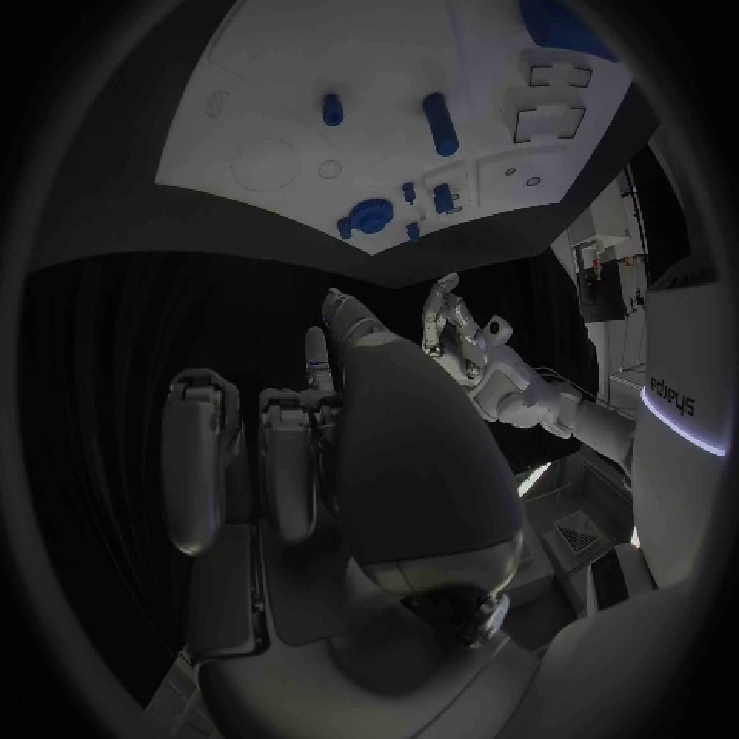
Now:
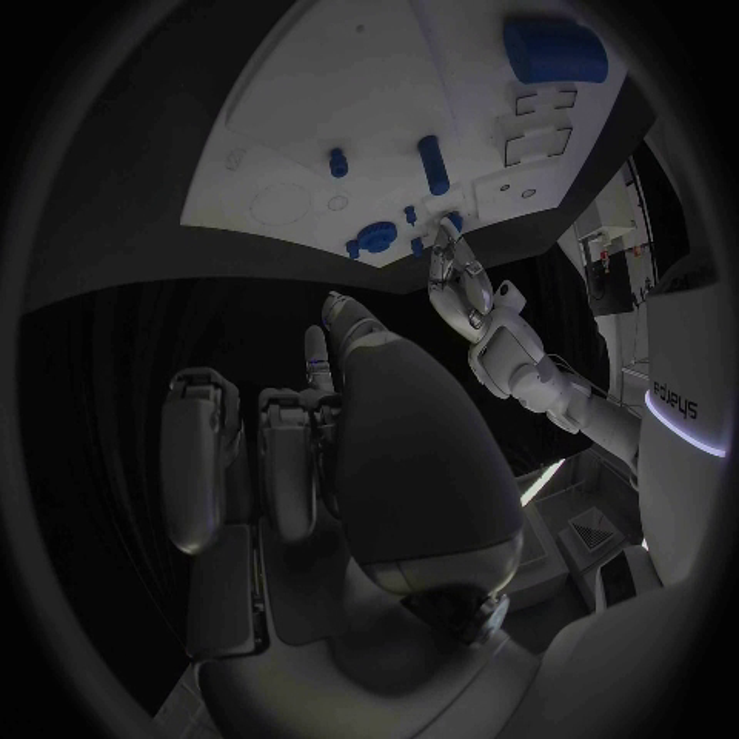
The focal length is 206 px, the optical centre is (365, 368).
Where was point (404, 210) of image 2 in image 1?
[402, 186]
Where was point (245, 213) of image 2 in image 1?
[227, 173]
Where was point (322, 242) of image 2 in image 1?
[311, 217]
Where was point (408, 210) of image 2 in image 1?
[407, 187]
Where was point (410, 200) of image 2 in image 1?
[409, 176]
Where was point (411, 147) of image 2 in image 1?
[416, 104]
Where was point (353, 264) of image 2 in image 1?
[344, 247]
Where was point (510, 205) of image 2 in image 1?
[513, 193]
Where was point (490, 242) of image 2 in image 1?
[488, 236]
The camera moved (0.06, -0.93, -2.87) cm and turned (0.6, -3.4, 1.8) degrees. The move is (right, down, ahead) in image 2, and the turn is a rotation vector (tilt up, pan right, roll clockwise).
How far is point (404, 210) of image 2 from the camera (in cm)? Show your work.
In image 1: (402, 186)
Lens distortion: too large to triangulate
Depth by eye ≈ 24.3 cm
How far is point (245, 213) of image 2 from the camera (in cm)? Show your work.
In image 1: (227, 173)
Lens distortion: too large to triangulate
Depth by eye ≈ 16.5 cm
